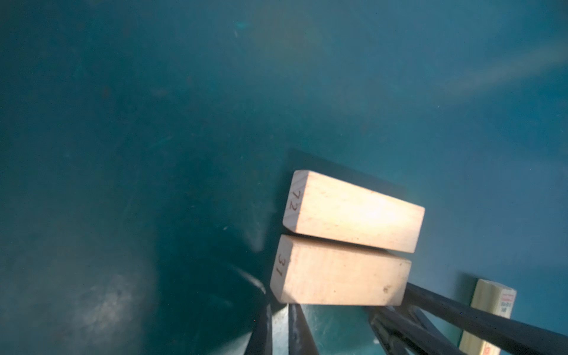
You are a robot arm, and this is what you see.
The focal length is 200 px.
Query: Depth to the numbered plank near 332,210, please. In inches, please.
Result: Maybe 3.4 inches.
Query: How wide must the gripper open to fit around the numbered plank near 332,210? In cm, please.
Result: My estimate is 2.4 centimeters.
